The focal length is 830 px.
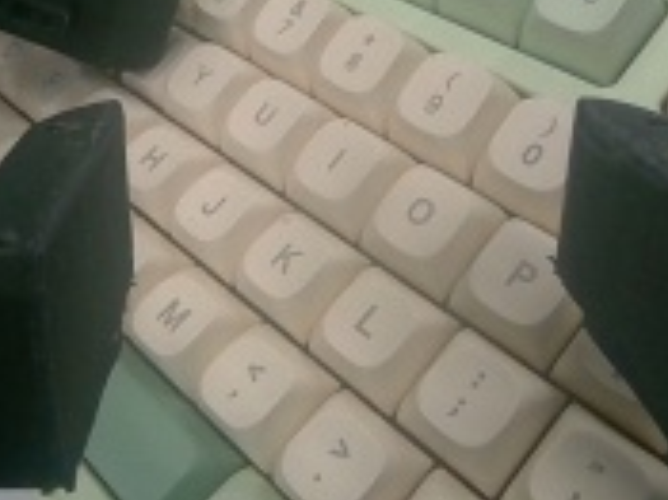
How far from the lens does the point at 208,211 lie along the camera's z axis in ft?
0.484

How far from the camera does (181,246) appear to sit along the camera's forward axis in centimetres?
15.0

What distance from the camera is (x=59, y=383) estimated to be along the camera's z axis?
0.075m

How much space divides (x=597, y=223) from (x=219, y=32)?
100 mm

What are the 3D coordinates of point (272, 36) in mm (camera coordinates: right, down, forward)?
(-12, -42, 158)

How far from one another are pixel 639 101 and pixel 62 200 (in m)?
0.096

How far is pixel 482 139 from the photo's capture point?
13.6cm

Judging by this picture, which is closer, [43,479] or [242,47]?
[43,479]

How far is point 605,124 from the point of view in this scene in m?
0.093

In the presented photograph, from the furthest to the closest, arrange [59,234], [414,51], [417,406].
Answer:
[414,51] → [417,406] → [59,234]

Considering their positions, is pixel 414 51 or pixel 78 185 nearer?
pixel 78 185

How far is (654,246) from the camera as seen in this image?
84 mm

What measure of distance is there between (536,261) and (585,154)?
0.033 metres

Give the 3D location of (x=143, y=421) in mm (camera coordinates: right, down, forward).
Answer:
(-31, 27, 134)

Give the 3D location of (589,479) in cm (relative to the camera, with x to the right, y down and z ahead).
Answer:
(3.2, 2.9, 11.1)

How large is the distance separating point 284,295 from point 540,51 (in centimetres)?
6.1

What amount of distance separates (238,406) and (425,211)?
4.2 cm

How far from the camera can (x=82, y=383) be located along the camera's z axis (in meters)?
0.082

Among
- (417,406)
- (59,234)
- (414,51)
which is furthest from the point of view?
(414,51)

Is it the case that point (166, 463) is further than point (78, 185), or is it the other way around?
point (166, 463)

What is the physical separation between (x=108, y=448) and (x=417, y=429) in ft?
0.164

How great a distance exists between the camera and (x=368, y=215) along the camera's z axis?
138 millimetres

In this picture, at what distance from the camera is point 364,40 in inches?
5.85
